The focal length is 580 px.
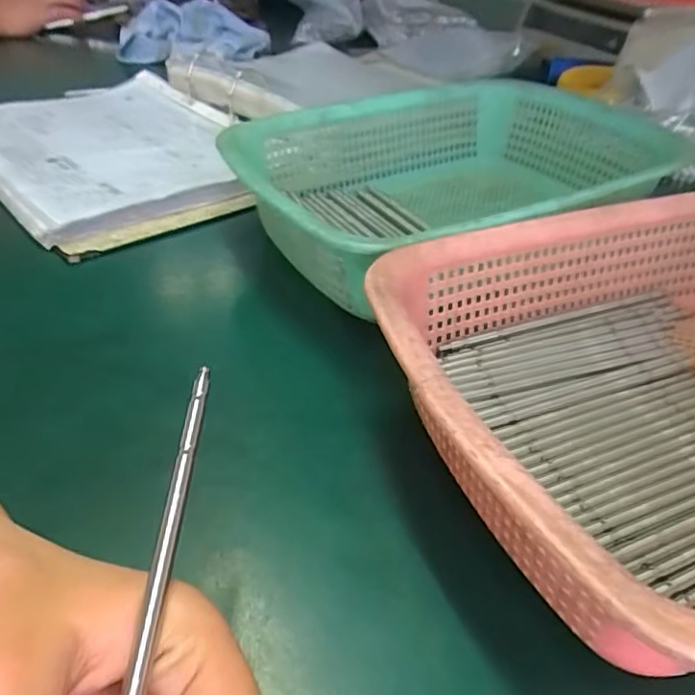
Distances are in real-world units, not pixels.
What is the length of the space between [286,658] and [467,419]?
109 mm

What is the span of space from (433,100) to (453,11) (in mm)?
578

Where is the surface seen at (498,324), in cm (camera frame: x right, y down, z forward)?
(8.7, -1.3, 33.3)

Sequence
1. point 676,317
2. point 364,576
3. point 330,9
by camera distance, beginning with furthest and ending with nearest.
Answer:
point 330,9, point 676,317, point 364,576

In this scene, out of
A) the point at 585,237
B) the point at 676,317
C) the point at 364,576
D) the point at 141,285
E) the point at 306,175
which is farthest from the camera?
the point at 306,175

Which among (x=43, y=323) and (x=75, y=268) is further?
(x=75, y=268)

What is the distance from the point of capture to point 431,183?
0.53m

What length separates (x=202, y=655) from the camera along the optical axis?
153 mm

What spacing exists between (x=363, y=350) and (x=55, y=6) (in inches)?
34.20

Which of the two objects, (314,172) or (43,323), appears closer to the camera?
(43,323)

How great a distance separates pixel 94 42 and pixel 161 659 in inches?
40.68

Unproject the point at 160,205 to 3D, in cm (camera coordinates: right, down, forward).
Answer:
(-14.8, -11.2, 46.6)

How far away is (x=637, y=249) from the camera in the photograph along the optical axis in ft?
1.13

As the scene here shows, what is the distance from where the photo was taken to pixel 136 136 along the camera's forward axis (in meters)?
0.57

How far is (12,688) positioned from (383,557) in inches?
5.79

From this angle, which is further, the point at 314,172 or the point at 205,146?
the point at 205,146

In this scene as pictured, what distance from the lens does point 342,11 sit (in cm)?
94.2

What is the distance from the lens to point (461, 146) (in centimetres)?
53.4

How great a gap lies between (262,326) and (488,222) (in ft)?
0.51

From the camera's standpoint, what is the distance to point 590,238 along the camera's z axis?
1.079 ft

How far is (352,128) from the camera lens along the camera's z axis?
1.581 ft

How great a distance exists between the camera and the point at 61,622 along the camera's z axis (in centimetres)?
14.7

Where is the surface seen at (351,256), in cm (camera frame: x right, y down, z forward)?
(0.2, -5.1, 32.7)
